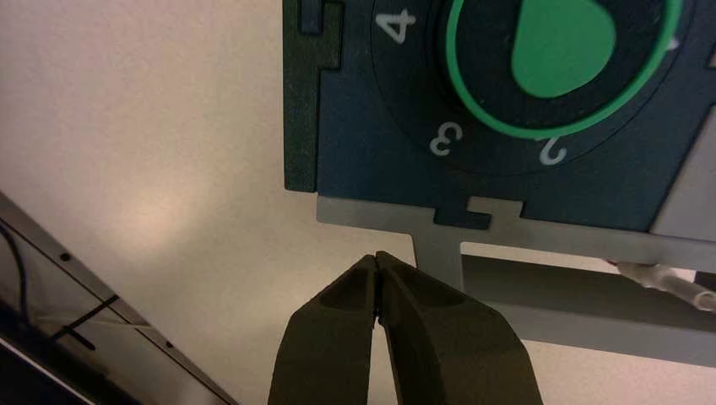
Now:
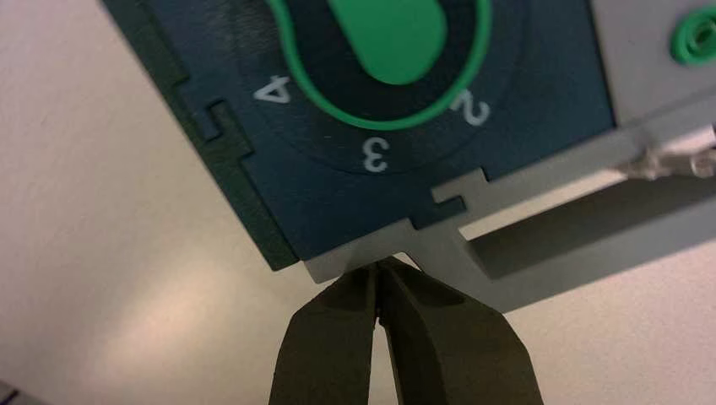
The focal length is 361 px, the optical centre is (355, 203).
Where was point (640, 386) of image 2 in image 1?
out of view
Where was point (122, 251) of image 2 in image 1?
[299, 235]
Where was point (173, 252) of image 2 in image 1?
[347, 249]
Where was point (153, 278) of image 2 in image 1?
[317, 265]
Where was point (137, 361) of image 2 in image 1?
[266, 330]
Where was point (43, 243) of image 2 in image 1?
[226, 208]
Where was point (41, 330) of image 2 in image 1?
[190, 280]
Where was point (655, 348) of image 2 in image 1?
out of view
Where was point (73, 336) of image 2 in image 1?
[216, 293]
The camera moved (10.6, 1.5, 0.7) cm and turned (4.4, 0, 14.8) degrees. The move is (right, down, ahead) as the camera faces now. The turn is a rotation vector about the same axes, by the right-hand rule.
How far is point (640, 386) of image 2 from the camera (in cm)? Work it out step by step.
Match in image 1: out of view, so can't triangulate
Depth by eye: about 22.3 cm
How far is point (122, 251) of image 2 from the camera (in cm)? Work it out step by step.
Match in image 1: (299, 235)
Lens distortion: small
With the camera's turn undone = (299, 235) rotated by (-4.4, 0, -14.8) degrees = (312, 276)
Shift in x = 312 - 122 = 190 px
Pixels from centre = 312 - 355 = -43 px
Depth = (focal length * move right - pixels from centre * move ahead) / shift = (361 * 10.6 - (-43) * 0.7) / 190 = (3826.6 - (-30.1)) / 190 = 3856.7 / 190 = 20.3 cm
